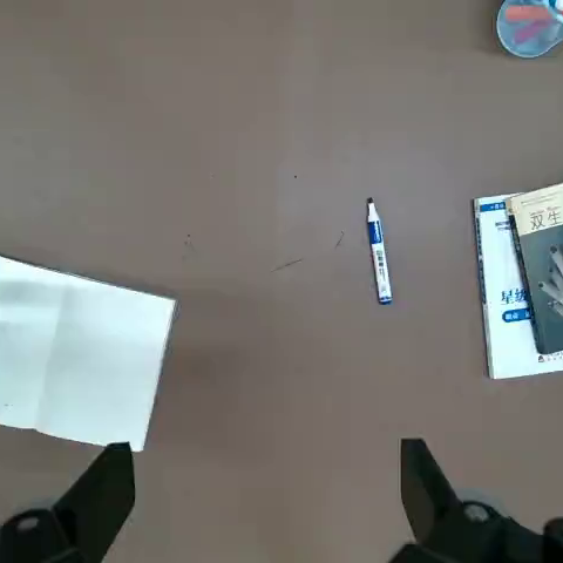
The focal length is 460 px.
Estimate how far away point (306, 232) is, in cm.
58.5
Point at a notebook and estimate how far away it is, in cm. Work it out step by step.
Position in the image: (66, 366)
Edges: (29, 428), (64, 274)
Size in pixels = √((64 - 29)² + (428 - 274)²) = 158 px
Actual size ≈ 20.7 cm
Depth = focal length · actual size / size in pixels = 460 · 20.7 / 158 = 60.3 cm
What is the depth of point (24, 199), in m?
0.572
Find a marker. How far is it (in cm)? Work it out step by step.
Position in the image: (373, 219)
Edges: (370, 197), (385, 303)
Size in pixels = √((385 - 370)² + (303 - 197)²) = 107 px
Actual size ≈ 13.7 cm
Depth = focal length · actual size / size in pixels = 460 · 13.7 / 107 = 58.9 cm
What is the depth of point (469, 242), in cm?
59.0
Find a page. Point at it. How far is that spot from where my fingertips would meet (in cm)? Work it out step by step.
Where the fingertips would meet: pixel (271, 442), depth ≈ 15.6 cm
Page: pixel (113, 329), depth ≈ 57.8 cm
Ahead = object depth - fingertip depth = 57.8 - 15.6 = 42.2 cm
Right of the fingertips ≈ -22.5 cm
Down from the fingertips ≈ 0.3 cm
Distance = √(ahead² + right² + down²) = √(42.2² + (-22.5)² + 0.3²) = 47.8 cm
